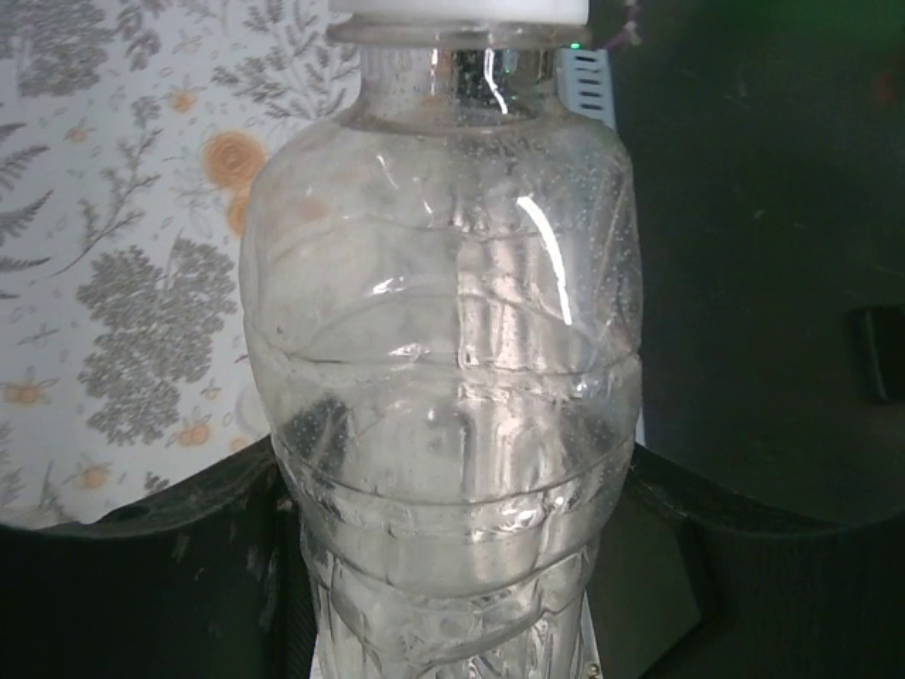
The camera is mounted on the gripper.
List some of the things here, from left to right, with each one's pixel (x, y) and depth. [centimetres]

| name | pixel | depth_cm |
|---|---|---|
| black object | [769, 164] | 46.3 |
| black object | [878, 331] | 45.1 |

